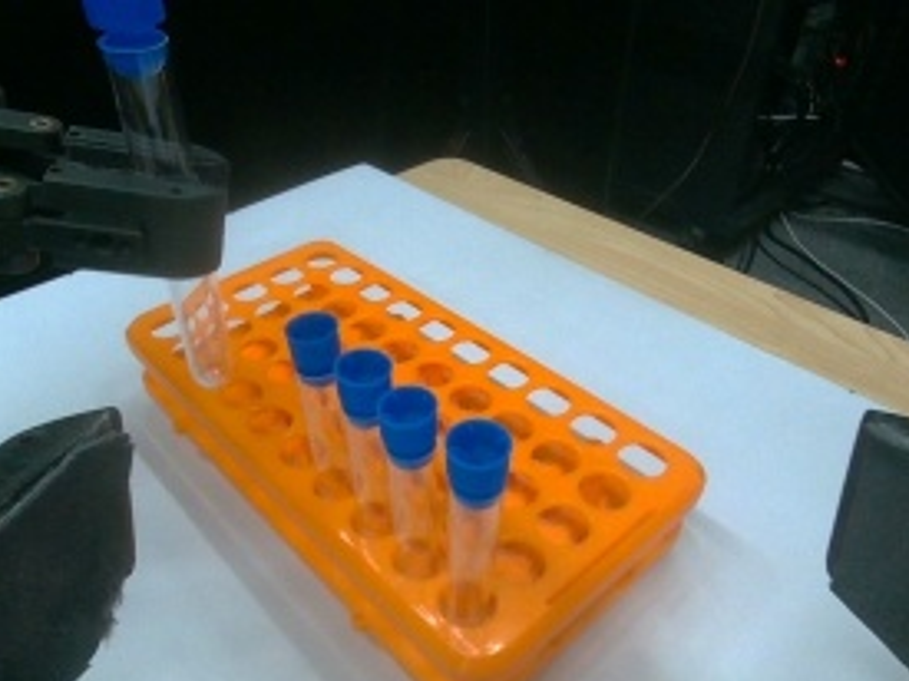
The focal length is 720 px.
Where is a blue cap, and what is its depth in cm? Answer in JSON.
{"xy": [408, 404], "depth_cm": 19.2}
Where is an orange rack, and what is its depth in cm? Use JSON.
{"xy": [603, 490], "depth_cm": 26.3}
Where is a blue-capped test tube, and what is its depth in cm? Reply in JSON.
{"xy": [477, 438], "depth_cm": 17.6}
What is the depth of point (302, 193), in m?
0.556
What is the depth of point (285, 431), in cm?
28.2
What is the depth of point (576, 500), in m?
0.250
